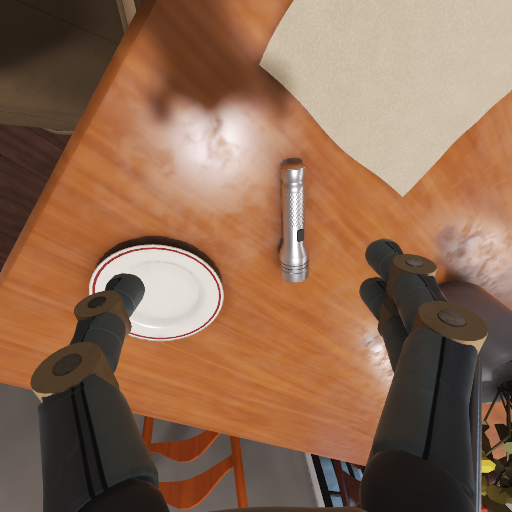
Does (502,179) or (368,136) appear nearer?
(368,136)

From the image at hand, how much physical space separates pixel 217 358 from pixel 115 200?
353mm

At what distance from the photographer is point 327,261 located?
429 mm

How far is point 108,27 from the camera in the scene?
1.726 feet

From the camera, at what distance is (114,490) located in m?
0.05

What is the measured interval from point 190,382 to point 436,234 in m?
0.55

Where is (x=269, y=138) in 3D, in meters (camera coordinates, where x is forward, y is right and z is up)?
(0.311, 0.016, 0.139)

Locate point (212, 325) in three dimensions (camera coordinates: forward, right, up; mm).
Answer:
(471, -78, -125)

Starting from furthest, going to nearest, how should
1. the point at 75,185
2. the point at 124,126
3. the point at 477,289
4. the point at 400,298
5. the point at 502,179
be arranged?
the point at 477,289
the point at 502,179
the point at 75,185
the point at 124,126
the point at 400,298

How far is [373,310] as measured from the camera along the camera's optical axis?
11.0 centimetres

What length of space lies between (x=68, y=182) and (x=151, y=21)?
18.9 cm

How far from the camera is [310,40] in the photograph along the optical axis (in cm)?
26.4

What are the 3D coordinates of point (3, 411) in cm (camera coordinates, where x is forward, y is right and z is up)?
(97.3, -93.6, -57.6)

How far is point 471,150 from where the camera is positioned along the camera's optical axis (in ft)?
1.18

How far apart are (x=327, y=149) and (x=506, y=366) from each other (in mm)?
403

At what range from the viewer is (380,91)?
29.9 cm

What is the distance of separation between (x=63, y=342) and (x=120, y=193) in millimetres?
297

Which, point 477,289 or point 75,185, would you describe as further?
point 477,289

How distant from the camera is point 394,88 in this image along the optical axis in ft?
0.98

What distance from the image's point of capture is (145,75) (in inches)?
10.29

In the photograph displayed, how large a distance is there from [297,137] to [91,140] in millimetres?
231

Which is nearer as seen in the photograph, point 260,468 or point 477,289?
point 477,289

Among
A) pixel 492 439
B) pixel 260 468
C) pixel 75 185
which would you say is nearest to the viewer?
pixel 75 185
